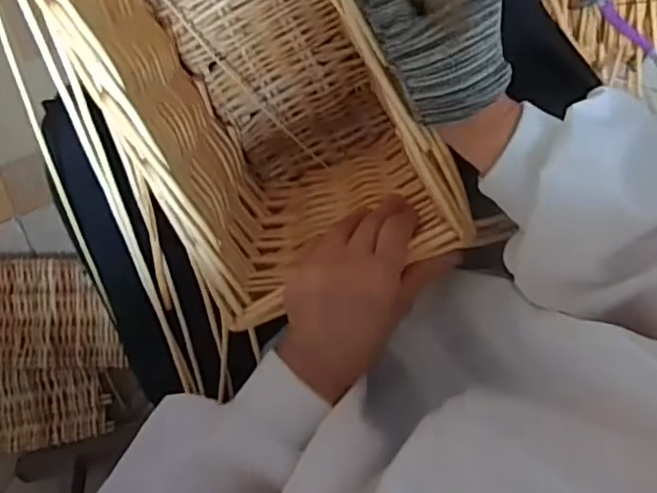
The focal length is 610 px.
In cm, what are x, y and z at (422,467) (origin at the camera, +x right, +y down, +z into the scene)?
(4.3, 10.3, 31.6)

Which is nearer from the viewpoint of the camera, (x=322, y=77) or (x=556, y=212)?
(x=556, y=212)

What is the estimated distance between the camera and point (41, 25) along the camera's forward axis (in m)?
0.34

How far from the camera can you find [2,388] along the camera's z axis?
0.92 meters

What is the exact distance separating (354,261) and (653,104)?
0.69 m

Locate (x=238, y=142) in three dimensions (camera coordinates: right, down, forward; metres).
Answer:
(-0.086, -0.100, 0.566)

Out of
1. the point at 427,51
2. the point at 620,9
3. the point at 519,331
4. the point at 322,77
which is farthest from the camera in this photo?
the point at 620,9

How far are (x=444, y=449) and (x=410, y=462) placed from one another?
0.02m

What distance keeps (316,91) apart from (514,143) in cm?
25.5

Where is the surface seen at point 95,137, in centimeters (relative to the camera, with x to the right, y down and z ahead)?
(-15.3, -7.2, 38.6)

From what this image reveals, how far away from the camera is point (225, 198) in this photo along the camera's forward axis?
482 millimetres

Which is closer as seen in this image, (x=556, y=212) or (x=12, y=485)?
(x=556, y=212)

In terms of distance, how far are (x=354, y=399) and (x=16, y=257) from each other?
0.69 m

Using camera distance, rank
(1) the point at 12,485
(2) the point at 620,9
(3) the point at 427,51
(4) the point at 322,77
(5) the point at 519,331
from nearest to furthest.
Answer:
(3) the point at 427,51
(5) the point at 519,331
(4) the point at 322,77
(2) the point at 620,9
(1) the point at 12,485

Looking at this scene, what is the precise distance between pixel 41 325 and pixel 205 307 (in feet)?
1.86

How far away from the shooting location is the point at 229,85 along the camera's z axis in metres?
0.55

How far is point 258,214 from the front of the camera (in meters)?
0.54

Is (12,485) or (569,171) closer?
(569,171)

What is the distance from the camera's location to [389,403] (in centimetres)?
44.0

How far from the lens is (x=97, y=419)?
3.048 feet

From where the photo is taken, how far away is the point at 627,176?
32.6cm

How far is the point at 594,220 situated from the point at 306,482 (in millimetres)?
206

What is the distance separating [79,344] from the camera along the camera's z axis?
901 mm
